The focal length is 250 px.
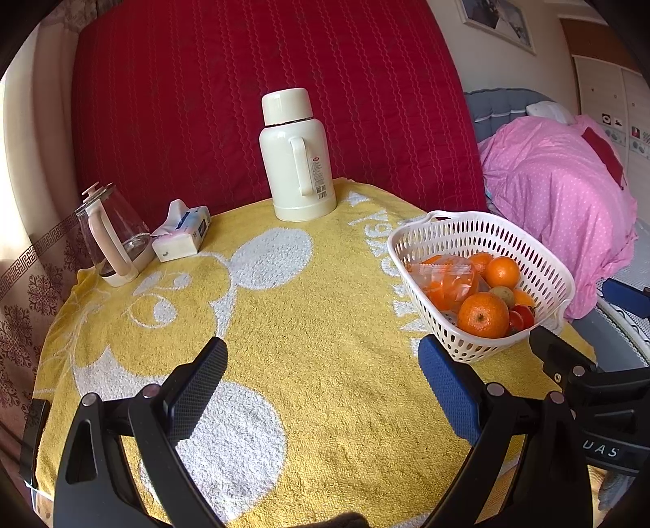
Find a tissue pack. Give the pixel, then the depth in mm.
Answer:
(183, 234), 401 mm

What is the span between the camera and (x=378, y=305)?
26.5cm

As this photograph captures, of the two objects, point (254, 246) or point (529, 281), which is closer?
point (529, 281)

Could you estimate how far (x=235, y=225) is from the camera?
49.2 centimetres

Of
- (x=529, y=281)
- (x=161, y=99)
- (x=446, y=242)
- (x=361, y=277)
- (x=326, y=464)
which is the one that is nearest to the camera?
(x=326, y=464)

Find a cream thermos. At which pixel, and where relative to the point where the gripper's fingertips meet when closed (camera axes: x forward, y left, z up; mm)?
[297,156], offset (232, 40, 208)

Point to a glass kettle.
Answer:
(112,236)

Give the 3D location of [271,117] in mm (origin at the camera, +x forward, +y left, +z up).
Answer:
(370, 89, 261)

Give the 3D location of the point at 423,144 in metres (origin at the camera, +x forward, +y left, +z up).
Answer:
(0.863, -0.405, 0.499)

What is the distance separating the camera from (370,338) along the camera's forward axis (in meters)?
0.232

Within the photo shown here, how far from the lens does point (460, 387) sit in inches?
2.67

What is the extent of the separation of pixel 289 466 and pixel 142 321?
0.292 m

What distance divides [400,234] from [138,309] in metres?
0.384

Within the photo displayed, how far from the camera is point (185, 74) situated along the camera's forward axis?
60.8 cm

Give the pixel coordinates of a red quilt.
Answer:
(264, 81)

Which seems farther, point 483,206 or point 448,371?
point 483,206

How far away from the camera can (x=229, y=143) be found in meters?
0.746

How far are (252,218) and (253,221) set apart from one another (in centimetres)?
1.3

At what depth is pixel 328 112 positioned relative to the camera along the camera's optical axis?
2.558 ft

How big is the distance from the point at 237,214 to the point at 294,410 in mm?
447

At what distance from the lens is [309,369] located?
215 millimetres

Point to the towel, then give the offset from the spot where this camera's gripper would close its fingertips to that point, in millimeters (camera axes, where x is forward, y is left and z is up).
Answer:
(305, 325), offset (128, 18, -26)
